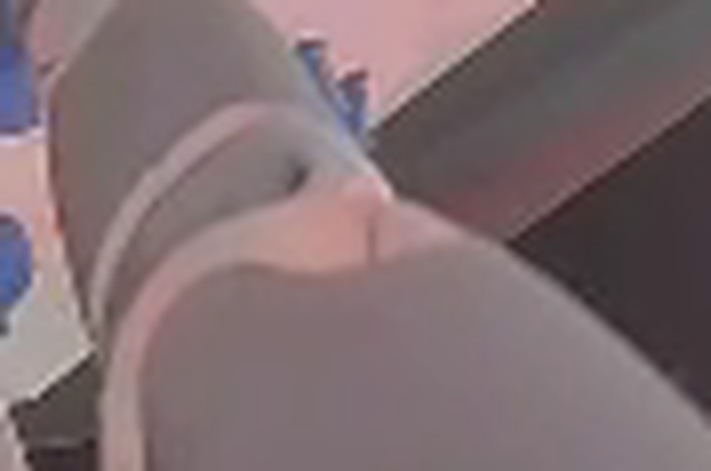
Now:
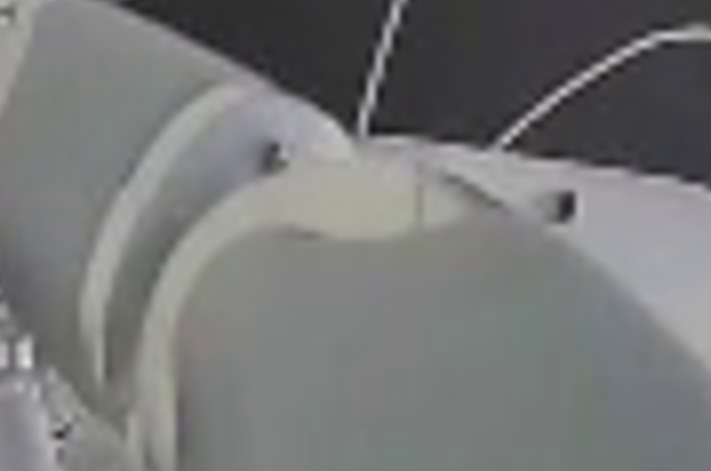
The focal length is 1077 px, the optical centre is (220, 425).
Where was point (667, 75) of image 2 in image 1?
out of view
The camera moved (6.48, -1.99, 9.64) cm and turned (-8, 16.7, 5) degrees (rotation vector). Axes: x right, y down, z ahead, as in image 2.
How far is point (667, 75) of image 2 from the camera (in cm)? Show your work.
In image 1: out of view, so can't triangulate
Depth by eye ≈ 66.0 cm
